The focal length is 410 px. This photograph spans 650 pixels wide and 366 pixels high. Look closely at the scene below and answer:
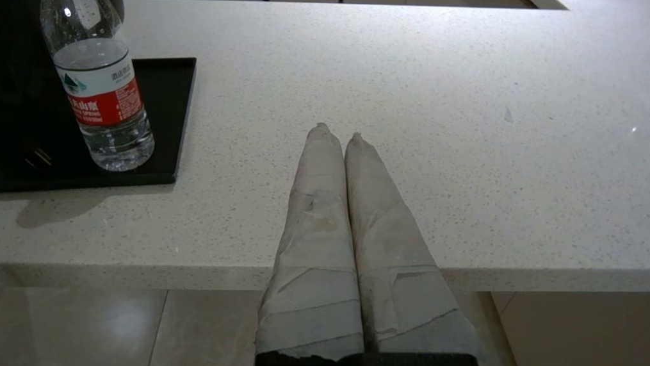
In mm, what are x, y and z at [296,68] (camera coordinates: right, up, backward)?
(-42, 160, -577)

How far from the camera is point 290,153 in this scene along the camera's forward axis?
0.44 m

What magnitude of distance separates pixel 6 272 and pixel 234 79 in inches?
13.17

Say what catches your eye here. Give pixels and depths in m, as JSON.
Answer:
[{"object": "bottle", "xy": [95, 75], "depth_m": 0.343}, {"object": "tray", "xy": [164, 139], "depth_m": 0.443}]

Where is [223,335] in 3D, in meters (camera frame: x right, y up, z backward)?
(-0.289, -0.433, -1.153)

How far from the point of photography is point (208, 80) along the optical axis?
53.8 centimetres

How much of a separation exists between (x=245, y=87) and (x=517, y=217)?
0.35 meters

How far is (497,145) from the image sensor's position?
47.9 centimetres

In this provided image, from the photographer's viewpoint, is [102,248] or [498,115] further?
[498,115]

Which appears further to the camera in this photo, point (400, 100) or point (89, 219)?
point (400, 100)

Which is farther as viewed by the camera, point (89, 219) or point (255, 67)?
point (255, 67)

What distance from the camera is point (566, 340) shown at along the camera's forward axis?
882mm

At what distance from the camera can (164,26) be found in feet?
2.15

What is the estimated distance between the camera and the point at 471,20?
732mm

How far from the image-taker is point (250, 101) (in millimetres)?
508

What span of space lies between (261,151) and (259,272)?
0.483ft

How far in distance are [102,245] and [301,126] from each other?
243 millimetres

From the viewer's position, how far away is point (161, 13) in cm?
69.5
